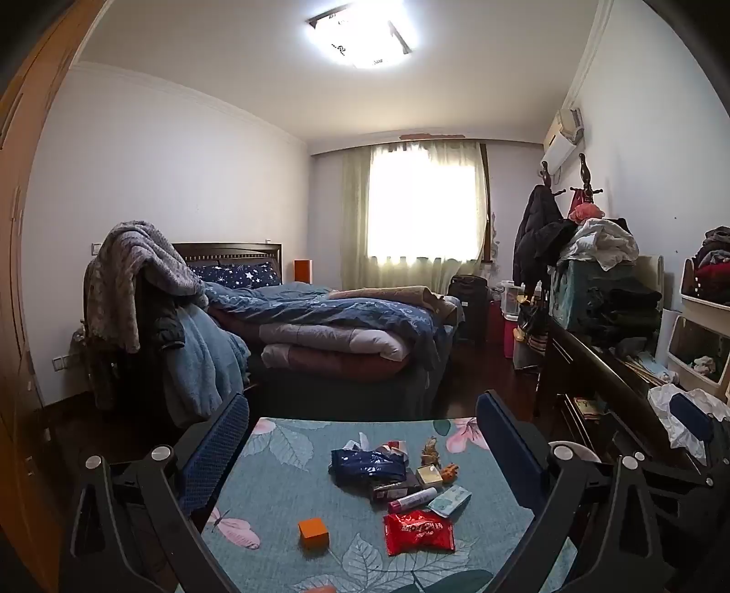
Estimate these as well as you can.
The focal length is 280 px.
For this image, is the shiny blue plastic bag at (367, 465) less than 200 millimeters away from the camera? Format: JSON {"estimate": false}
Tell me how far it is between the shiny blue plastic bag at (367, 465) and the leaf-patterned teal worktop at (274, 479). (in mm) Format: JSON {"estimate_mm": 180}
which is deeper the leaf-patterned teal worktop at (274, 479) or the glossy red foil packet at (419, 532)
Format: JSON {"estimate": "leaf-patterned teal worktop"}
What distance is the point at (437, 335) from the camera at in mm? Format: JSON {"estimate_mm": 1124}
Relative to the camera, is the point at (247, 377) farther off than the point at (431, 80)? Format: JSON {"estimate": false}
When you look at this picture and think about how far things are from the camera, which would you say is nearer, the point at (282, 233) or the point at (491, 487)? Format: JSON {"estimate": "point at (491, 487)"}
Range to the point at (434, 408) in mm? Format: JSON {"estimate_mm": 1668}
